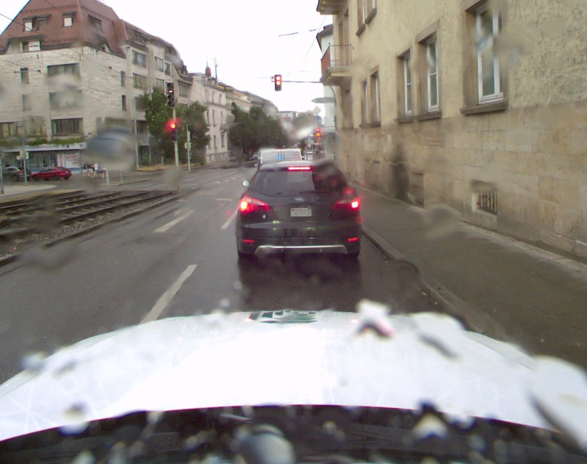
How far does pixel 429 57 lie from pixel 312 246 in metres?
6.64

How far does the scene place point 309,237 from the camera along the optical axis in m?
5.37

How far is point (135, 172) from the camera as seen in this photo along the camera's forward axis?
158ft

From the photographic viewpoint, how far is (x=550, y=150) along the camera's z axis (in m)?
5.27

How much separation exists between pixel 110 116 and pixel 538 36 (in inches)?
2037

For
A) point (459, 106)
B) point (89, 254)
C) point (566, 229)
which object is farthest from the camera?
point (459, 106)

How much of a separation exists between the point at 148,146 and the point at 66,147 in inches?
549

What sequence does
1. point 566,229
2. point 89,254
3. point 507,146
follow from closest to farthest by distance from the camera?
point 566,229
point 507,146
point 89,254

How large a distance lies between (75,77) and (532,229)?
168ft

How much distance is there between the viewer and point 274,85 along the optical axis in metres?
23.2

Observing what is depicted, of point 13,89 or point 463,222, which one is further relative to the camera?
point 13,89

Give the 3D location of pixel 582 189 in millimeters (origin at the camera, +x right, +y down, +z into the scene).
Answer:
(3314, -501, 4844)

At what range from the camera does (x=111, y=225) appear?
9.58 metres

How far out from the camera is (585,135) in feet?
15.2

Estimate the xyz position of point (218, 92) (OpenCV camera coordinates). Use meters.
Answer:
(-14.68, -26.46, 75.35)

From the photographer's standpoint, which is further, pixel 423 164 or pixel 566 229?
pixel 423 164

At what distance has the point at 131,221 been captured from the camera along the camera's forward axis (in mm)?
10213

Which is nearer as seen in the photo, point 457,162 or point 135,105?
point 457,162

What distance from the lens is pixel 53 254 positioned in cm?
680

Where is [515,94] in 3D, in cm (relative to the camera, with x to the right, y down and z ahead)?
(323, -197, 583)

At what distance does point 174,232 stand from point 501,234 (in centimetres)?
606

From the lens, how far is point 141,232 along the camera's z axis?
28.4ft

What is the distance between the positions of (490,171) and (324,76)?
47.8ft
